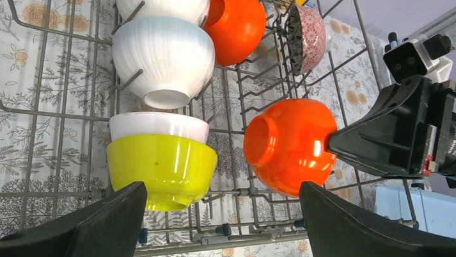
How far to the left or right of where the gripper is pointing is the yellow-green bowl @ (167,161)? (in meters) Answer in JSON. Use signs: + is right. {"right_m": -0.051}
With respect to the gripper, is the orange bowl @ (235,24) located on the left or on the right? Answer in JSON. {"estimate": "right"}
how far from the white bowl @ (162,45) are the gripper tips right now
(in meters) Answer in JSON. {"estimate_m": 0.184}
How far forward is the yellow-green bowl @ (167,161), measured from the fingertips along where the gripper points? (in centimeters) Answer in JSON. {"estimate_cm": 6.5}
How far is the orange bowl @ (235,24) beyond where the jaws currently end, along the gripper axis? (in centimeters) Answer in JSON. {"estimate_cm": 29.6}
